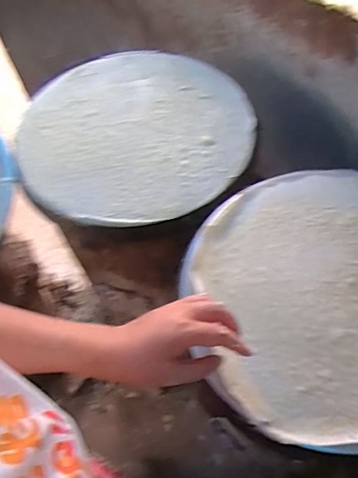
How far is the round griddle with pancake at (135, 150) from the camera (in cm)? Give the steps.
Edges: (15, 136), (257, 136)
True span ≈ 39.8 cm
Span in pixels = 257 - 15 = 242 px
Focal length ≈ 430 px
Depth = focal length · true span / span in pixels = 430 · 39.8 / 242 = 70.7 cm
